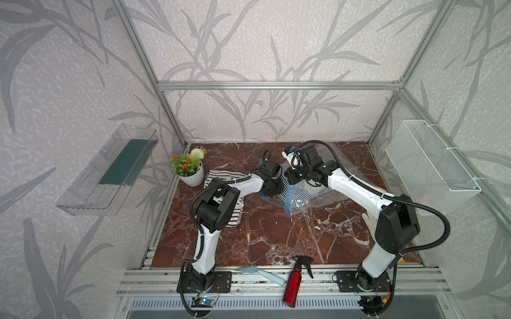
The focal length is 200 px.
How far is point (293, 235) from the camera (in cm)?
87.2
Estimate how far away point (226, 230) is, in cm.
88.6
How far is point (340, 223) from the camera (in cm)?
90.7
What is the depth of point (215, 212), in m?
0.543
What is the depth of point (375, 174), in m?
1.083
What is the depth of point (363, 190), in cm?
52.7
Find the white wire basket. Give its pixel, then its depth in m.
(433, 176), 0.656 m
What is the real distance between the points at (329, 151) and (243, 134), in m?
0.663
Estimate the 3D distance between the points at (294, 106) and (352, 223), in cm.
66.2
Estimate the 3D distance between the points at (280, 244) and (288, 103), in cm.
70.8
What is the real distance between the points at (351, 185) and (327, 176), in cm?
7.6
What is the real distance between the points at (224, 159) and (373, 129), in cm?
92.1
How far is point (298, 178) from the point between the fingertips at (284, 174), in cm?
11.6
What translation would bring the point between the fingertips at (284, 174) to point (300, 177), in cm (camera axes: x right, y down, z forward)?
5.3, 0.1, -12.3
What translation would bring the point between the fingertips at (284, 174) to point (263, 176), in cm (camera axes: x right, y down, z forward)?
-8.9, -0.1, -11.6
